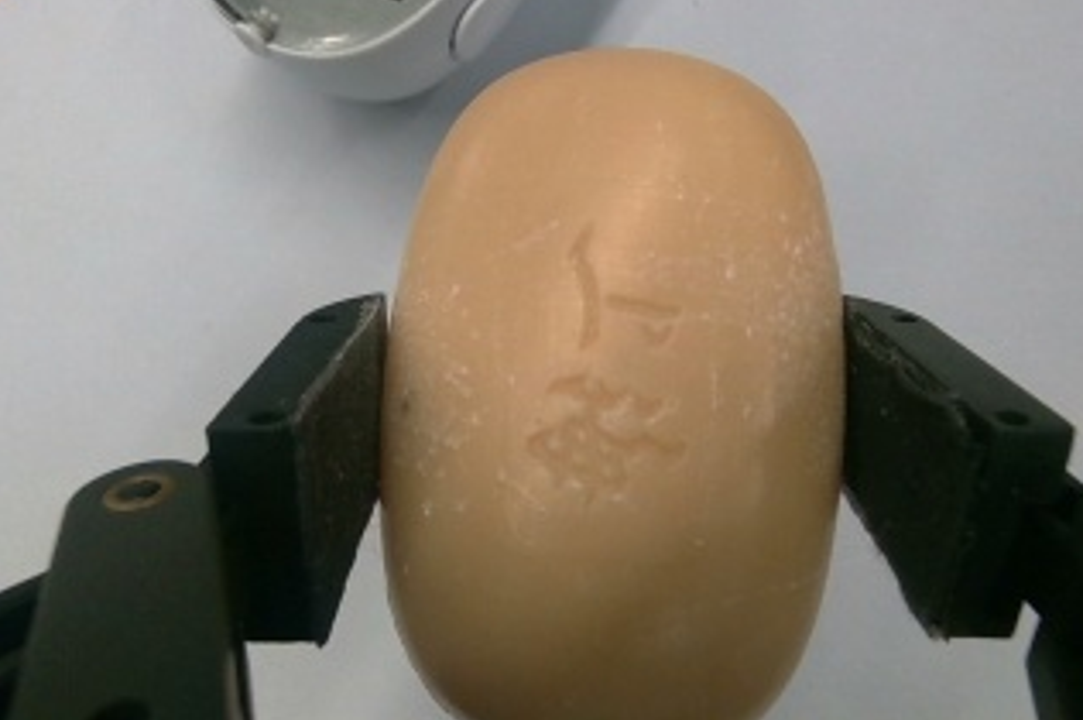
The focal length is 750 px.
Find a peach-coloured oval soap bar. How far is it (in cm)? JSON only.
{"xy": [611, 406], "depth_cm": 7.9}
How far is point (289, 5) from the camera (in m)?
0.193
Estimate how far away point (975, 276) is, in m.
0.201
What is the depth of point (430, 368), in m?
0.087
